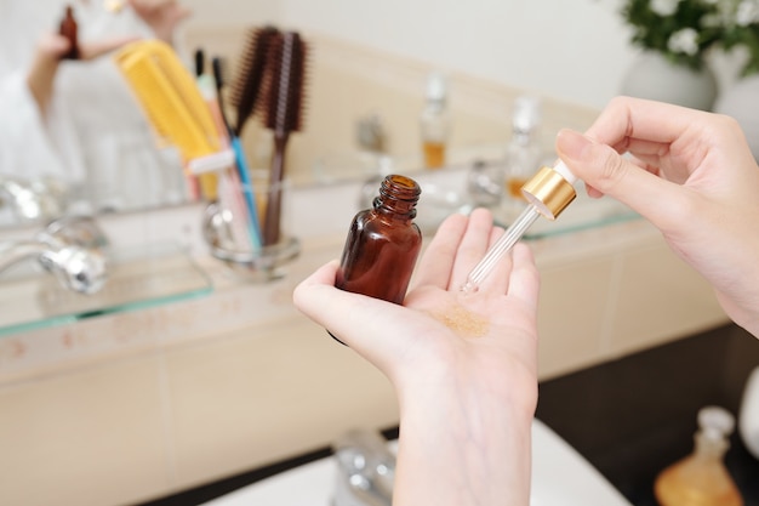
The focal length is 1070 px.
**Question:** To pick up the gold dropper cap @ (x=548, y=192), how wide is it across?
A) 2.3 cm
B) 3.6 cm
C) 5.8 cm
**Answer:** A

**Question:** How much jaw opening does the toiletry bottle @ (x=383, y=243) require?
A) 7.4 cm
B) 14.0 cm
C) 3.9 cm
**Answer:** C

